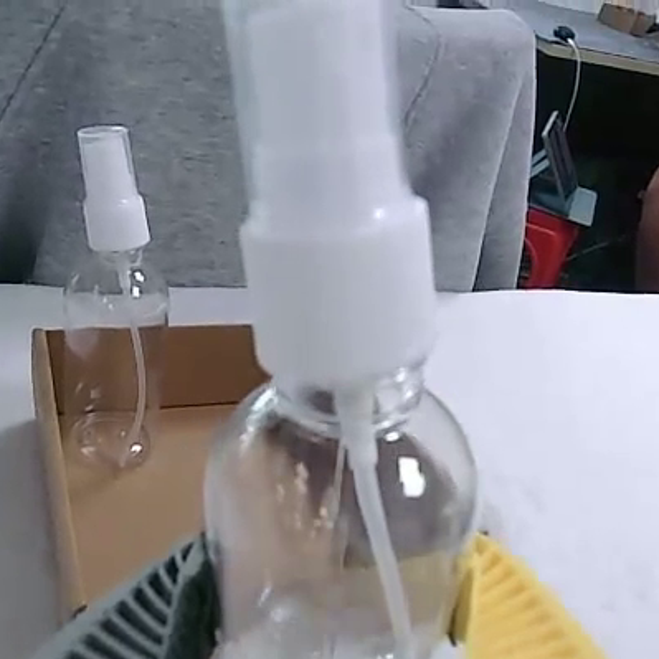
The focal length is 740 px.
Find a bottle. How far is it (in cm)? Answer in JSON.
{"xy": [96, 306], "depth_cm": 33.2}
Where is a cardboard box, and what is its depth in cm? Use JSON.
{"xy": [119, 521], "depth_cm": 34.7}
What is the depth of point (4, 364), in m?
0.42
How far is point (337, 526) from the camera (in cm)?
9.9
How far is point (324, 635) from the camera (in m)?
0.11
